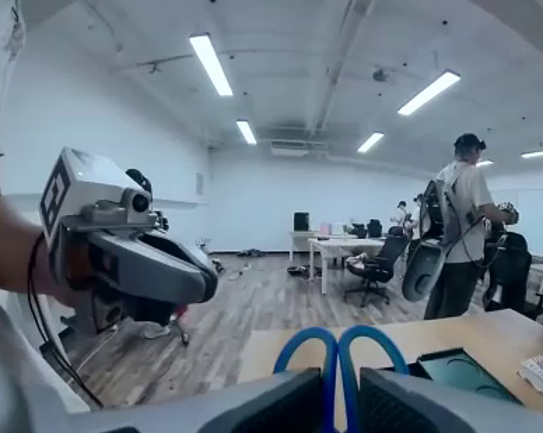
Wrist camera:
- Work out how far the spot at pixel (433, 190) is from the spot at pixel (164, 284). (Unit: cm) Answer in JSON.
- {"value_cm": 153.3}
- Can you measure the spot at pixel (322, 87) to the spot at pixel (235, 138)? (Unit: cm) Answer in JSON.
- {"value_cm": 289.4}
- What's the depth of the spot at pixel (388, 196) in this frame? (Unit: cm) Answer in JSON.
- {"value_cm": 537.3}
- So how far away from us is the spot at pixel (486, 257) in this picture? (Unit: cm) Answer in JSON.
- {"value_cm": 113.4}
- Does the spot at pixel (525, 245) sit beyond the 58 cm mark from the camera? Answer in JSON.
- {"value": true}
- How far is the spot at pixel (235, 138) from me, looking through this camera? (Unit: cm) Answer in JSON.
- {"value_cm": 584.6}
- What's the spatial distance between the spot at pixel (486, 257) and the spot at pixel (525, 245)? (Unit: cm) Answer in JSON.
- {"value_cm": 35.6}
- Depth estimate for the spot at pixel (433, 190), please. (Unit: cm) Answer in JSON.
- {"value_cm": 115.4}
